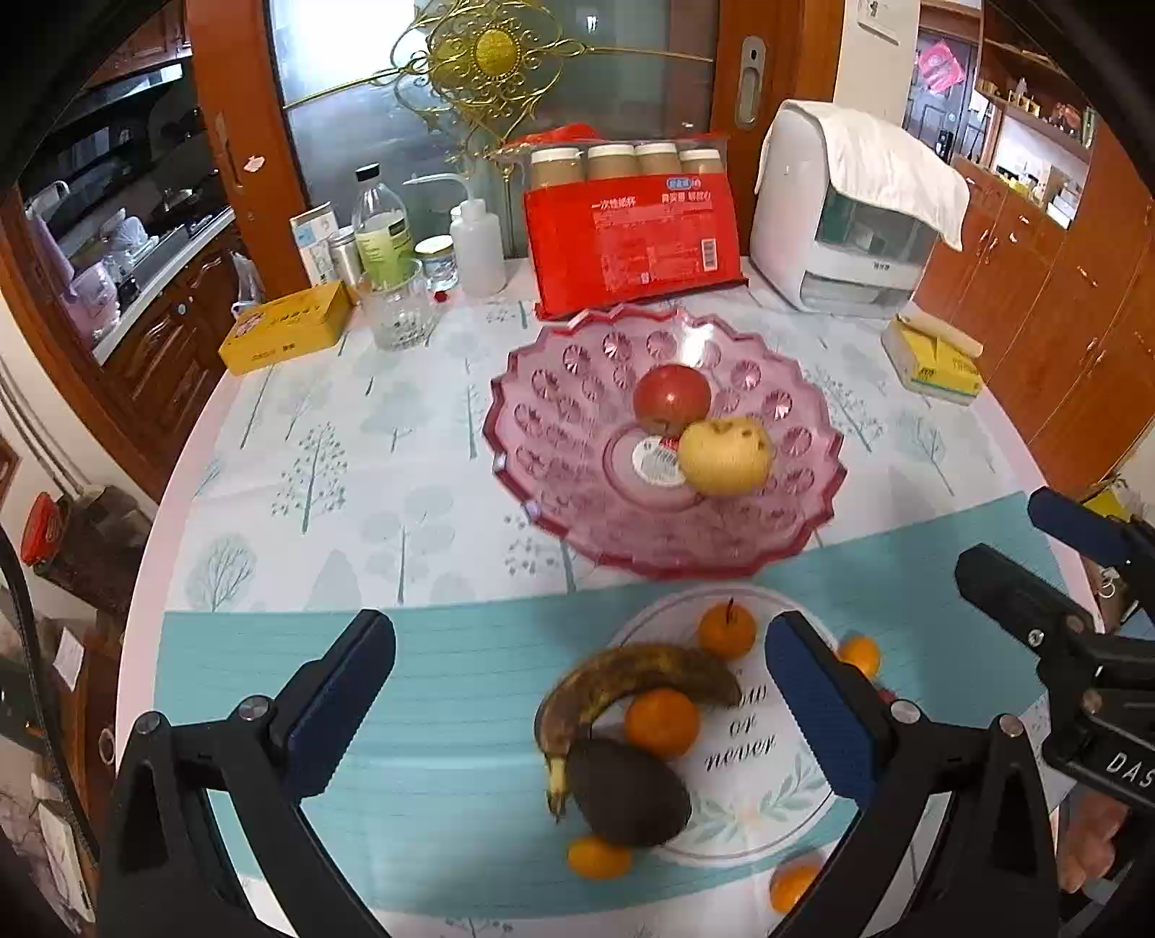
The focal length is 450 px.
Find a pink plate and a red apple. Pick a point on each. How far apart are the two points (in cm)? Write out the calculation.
Pink plate: pixel (567, 441), depth ≈ 36.9 cm
Red apple: pixel (671, 395), depth ≈ 34.5 cm
Offset in the image plane ≈ 9.0 cm
Depth offset = 36.9 − 34.5 = 2.4 cm
Straight-line distance = √(offset in the image plane² + depth offset²) = √(9.0² + 2.4²) = 9.3 cm
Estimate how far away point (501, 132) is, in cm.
46.3
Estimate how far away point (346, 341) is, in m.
0.497
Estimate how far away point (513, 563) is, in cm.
32.7
